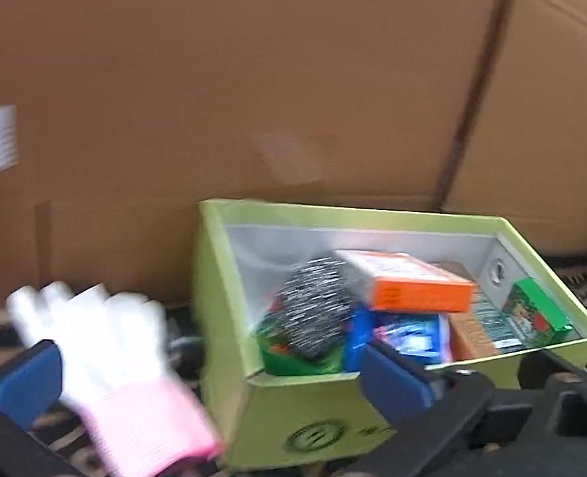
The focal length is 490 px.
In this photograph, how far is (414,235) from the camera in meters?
0.377

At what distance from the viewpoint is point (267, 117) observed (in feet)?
1.006

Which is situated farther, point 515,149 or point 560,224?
point 560,224

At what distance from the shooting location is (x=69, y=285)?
32.3cm

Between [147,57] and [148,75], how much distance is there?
0.011 metres

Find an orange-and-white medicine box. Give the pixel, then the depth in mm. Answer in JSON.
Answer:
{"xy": [410, 283], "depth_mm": 274}

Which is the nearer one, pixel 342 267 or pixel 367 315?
pixel 367 315

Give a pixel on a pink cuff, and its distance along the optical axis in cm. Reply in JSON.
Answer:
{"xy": [149, 430], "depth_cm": 24.3}

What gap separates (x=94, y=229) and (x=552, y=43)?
1.345 ft

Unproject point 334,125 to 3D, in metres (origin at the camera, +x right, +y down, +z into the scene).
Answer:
(0.029, -0.076, 0.328)

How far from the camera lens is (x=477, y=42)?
1.102 feet

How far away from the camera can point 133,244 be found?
1.060 ft

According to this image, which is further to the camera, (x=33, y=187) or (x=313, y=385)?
(x=33, y=187)

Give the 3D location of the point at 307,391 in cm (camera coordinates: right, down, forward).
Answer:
(0.7, 7.0, 21.8)

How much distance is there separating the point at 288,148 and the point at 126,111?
0.363ft

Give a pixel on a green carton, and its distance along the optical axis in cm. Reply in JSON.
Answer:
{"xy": [536, 317], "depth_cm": 34.3}

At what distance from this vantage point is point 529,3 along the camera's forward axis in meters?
0.338

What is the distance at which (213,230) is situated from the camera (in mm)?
304

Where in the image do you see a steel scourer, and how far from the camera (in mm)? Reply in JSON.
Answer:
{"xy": [314, 307], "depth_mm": 300}

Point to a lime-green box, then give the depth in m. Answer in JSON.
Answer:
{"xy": [284, 413], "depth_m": 0.225}

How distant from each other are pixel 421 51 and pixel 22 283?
1.065 ft

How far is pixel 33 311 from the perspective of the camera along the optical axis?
0.270 metres
